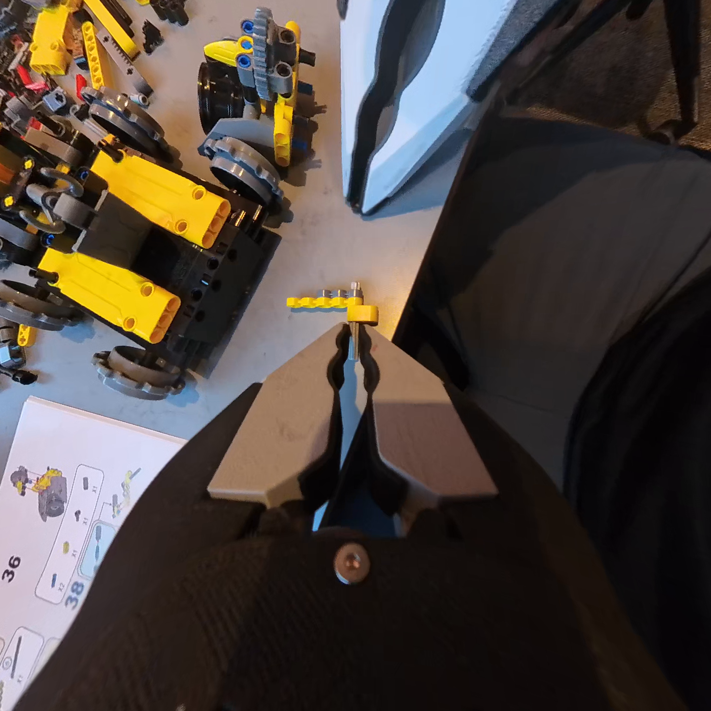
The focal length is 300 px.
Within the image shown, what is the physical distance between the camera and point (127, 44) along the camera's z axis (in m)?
0.186

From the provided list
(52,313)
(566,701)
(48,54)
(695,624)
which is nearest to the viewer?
(566,701)

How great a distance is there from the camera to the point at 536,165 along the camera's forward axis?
0.776ft

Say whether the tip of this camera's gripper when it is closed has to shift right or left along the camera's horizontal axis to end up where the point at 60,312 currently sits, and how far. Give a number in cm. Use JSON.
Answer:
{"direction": "left", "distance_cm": 16.2}

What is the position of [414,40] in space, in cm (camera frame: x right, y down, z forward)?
(2.6, -13.7, 13.0)

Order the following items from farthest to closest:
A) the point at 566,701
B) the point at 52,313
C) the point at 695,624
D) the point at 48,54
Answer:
the point at 48,54, the point at 52,313, the point at 695,624, the point at 566,701

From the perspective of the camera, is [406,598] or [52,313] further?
[52,313]

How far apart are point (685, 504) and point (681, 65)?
1040 millimetres

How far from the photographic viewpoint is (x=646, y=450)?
0.160 m

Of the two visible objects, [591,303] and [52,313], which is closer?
[52,313]

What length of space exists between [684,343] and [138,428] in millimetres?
313

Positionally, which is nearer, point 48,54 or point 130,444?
point 130,444

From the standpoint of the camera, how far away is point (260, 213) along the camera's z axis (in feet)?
0.477

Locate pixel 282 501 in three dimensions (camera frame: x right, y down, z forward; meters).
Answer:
(-0.016, 0.032, 0.065)

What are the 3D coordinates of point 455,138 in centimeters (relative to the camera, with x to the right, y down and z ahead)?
(5.2, -11.3, 15.6)

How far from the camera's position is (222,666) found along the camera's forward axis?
4.0 cm

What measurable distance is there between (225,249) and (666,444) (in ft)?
0.785

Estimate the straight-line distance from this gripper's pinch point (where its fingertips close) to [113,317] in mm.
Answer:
109

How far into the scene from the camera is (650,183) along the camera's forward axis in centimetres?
21.6

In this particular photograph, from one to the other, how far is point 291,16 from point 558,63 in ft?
3.368

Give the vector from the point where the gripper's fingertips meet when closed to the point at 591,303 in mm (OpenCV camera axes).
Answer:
(172, -23, 65)

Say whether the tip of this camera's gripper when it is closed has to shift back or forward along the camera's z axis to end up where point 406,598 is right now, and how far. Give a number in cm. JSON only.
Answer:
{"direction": "back", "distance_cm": 10.6}

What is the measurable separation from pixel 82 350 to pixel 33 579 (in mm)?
129

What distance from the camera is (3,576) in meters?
0.167

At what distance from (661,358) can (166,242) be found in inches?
10.90

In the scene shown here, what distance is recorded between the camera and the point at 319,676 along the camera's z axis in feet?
0.128

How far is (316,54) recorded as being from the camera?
17.3 cm
